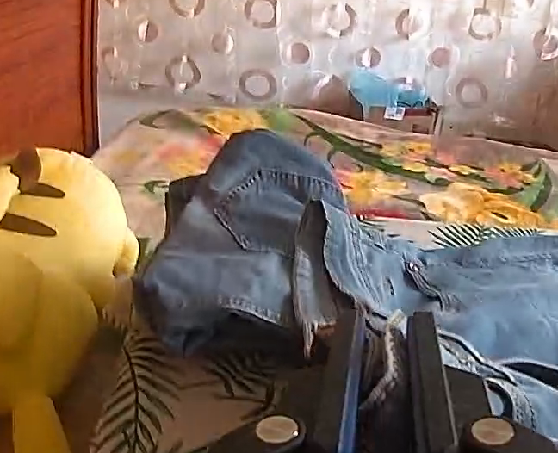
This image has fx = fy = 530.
Prompt: does pixel (308, 124) exceed 0.6 m in distance from the camera
Format: JSON
Response: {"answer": true}

Prompt: From the camera, how far is pixel (184, 58), in metres? Format: JSON
Response: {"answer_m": 2.11}

Prompt: Distance of pixel (346, 9) from the lens, in metres? Format: JSON
Response: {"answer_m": 2.00}

Prompt: Which one's nearer, pixel (282, 37) or pixel (120, 256)? Format: JSON
Response: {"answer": "pixel (120, 256)"}

